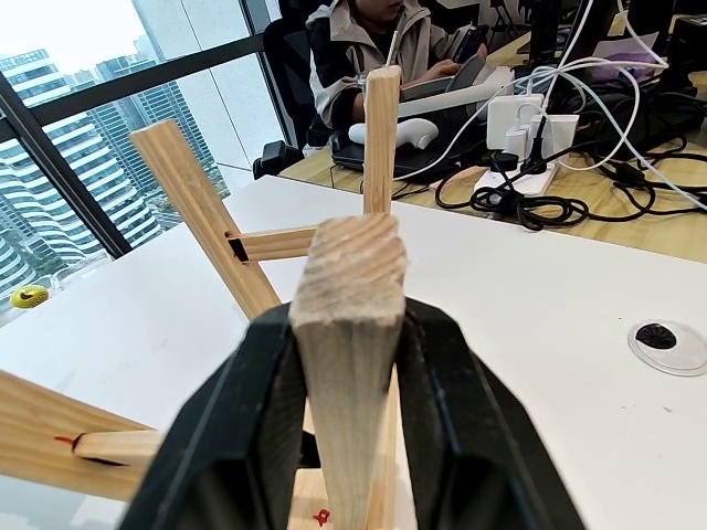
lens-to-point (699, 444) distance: 22 centimetres
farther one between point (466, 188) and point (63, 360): point (466, 188)
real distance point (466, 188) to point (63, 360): 62 centimetres
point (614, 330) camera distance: 30 centimetres
